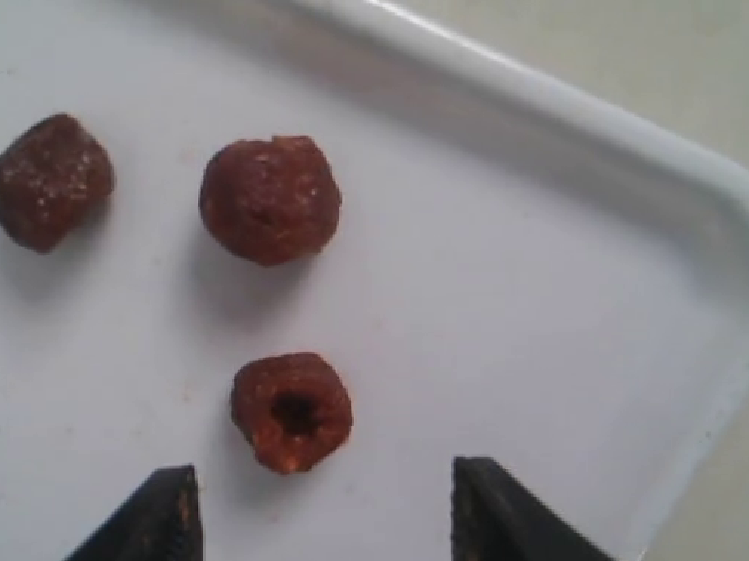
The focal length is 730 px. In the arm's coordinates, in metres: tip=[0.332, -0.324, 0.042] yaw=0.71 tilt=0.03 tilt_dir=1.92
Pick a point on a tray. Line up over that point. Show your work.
Tray: pixel (546, 289)
Spot straight below the gripper: (318, 414)
Error right in the picture ≈ 0.051 m
Error up in the picture ≈ 0.023 m
Picture right, in the arm's axes = (cos(yaw), sin(yaw)) = (cos(0.71), sin(0.71)) = (0.758, 0.652)
Picture up, in the arm's axes = (-sin(yaw), cos(yaw)) = (-0.652, 0.758)
Move = error right · picture right + error up · picture up = 0.051 · (0.758, 0.652) + 0.023 · (-0.652, 0.758) = (0.024, 0.051) m
Target = tip + move = (0.332, -0.324) + (0.024, 0.051) = (0.356, -0.273) m
Length of the move = √(0.024² + 0.051²) = 0.056 m
Already lined up (within 0.02 m)? 0.056 ≥ 0.02, so no
